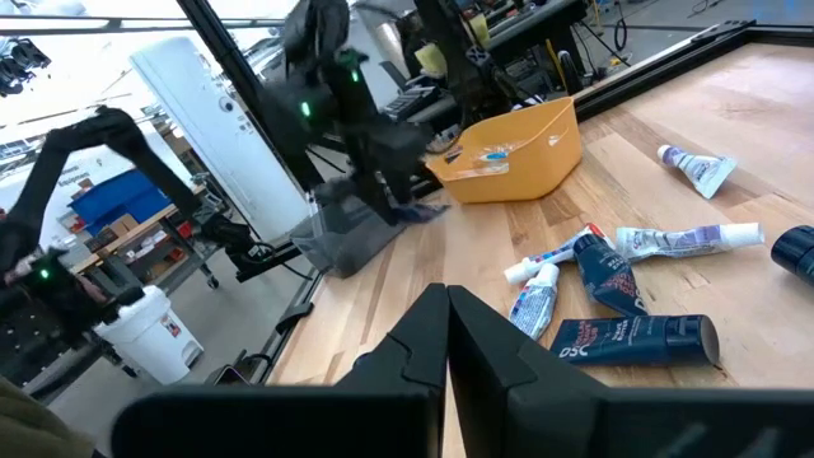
Operator check: the orange bin at (513, 158) left or right of TCP? right
how much further forward from the fingertips to the orange bin at (513, 158)
(in centimeters) Round it. Number only. 40
